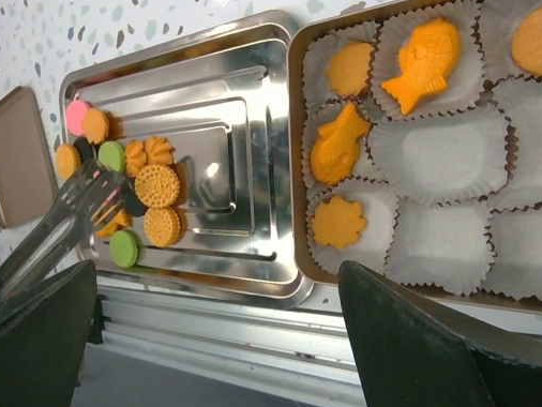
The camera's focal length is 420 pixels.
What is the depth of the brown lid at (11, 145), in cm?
65.9
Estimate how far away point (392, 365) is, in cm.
10.3
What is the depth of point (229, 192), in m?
0.413
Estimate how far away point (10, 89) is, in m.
0.635
